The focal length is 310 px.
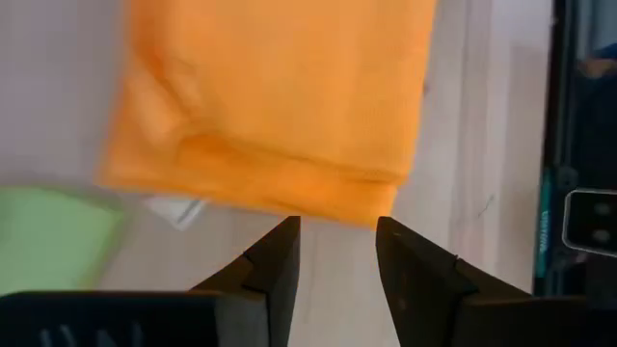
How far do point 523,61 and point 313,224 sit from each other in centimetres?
20.4

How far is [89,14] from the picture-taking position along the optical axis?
12.6 centimetres

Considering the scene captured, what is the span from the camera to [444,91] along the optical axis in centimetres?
20.0

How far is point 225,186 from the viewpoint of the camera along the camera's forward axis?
13.8 cm

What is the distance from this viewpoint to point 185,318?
35 mm

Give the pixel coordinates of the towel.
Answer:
(281,96)

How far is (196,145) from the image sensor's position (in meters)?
0.13

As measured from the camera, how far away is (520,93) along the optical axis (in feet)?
0.75

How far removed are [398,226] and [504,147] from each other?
176mm

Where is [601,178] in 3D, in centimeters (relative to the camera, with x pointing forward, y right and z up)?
(24.8, 23.3, -0.2)

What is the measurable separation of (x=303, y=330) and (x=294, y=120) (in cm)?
10.7

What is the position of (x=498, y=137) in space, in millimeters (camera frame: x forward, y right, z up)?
(220, 133, 28)

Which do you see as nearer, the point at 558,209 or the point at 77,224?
the point at 77,224

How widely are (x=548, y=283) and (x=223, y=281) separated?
0.895 ft

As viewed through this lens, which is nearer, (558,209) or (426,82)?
(426,82)

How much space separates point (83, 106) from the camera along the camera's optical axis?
0.12 meters

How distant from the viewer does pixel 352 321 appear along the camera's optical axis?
0.17 meters

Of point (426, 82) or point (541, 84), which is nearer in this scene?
point (426, 82)
